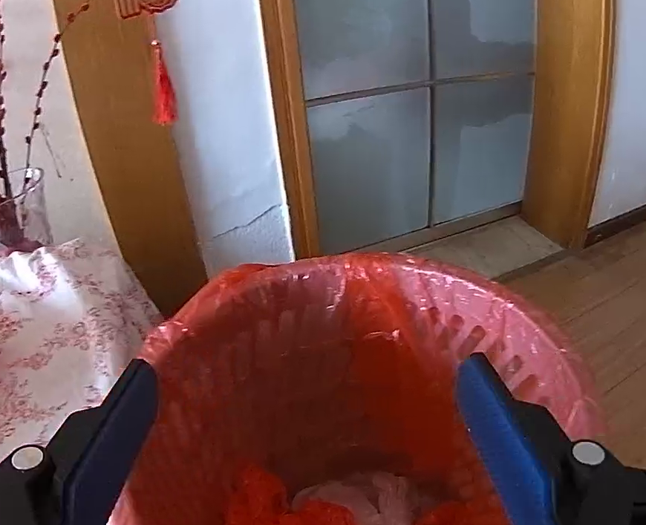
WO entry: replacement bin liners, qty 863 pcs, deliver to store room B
- How far off is the pink slatted bin at 533,353 from the surface at 258,329 in mm? A rough figure will do.
- 190 mm
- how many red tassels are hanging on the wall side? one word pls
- One
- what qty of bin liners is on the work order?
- The work order lists 863 pcs of bin liners.
- Give the depth of the surface at 523,188 relative to the camera. (in mm) A rough figure will do.
- 1592 mm
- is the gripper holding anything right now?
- No, the jaws are open with nothing held between them.
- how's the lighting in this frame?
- Indoor daylight, reasonably bright
- Can you tell me whether the pink slatted bin at 533,353 or the surface at 487,211 is closer to the camera?
- the pink slatted bin at 533,353
